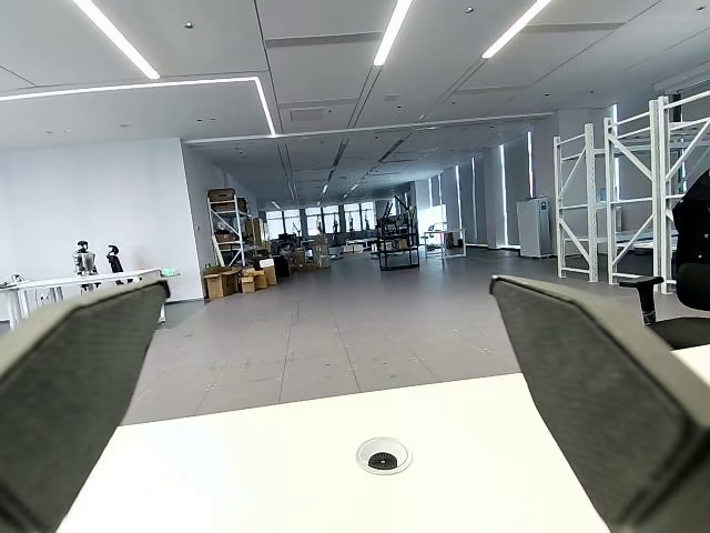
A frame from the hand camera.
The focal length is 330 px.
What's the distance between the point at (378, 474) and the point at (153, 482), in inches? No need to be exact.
10
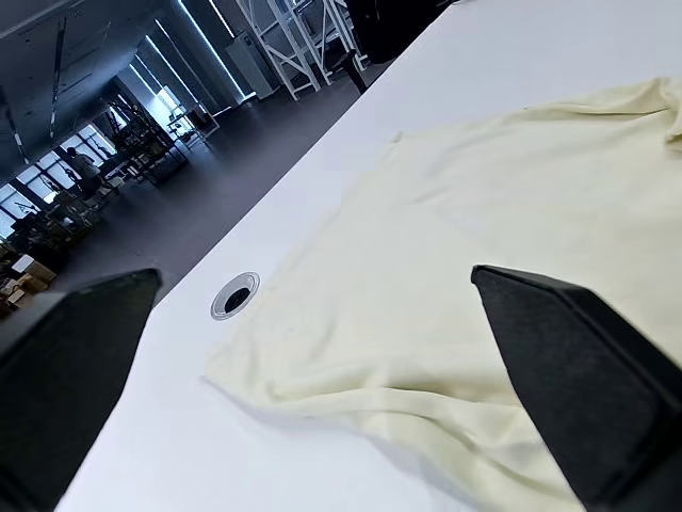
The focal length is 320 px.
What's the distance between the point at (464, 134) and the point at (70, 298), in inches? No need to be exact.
15
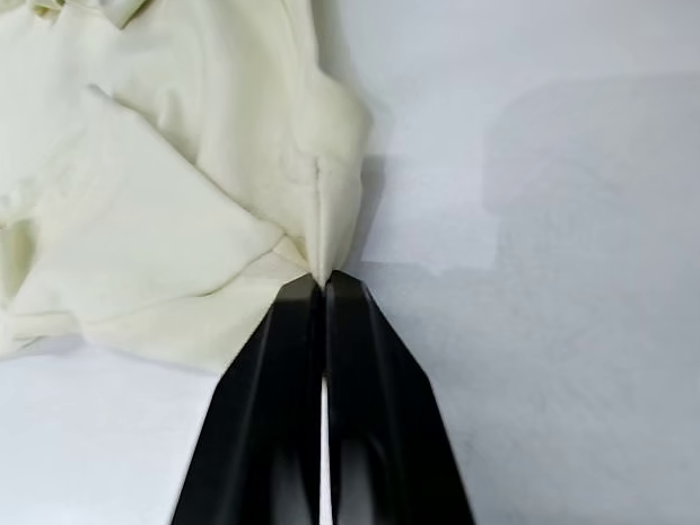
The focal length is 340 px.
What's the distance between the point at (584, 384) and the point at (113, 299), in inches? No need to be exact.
6
